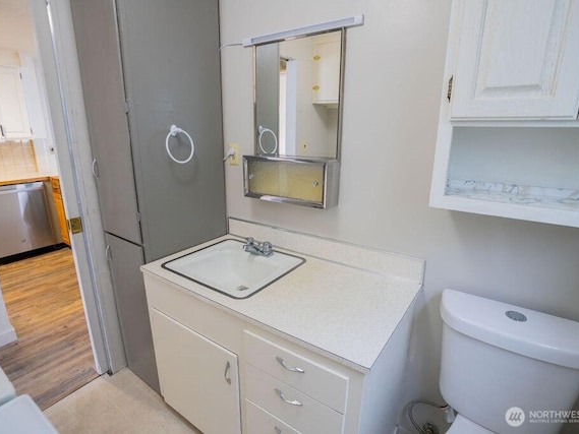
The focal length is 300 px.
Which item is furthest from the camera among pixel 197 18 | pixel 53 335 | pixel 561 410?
pixel 53 335

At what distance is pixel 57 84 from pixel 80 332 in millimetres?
1752

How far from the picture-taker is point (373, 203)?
1.32 metres

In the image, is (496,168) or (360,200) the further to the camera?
(360,200)

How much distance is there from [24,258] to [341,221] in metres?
3.96

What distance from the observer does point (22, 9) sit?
2261 millimetres

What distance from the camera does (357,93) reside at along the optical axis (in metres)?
1.26

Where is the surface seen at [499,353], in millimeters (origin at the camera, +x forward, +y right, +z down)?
(979, 670, 437)

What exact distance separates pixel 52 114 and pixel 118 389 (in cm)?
156

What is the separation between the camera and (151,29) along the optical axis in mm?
1281

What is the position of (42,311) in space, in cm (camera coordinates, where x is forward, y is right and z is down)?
(243, -207, 79)

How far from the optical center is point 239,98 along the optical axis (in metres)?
1.60

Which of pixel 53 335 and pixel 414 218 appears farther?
pixel 53 335

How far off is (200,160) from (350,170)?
80 centimetres

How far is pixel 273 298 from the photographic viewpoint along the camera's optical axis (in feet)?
3.74

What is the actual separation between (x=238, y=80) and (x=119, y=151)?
0.70 metres

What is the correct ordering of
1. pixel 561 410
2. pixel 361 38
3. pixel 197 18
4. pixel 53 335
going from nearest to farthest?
1. pixel 561 410
2. pixel 361 38
3. pixel 197 18
4. pixel 53 335

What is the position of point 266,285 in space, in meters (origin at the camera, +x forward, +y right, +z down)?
(1.23, -0.10, 0.28)

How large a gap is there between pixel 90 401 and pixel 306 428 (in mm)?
1411

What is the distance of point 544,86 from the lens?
2.54 feet

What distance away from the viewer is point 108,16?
47.7 inches

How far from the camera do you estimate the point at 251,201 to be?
1.72 meters

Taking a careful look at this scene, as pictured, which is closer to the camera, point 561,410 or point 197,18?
point 561,410
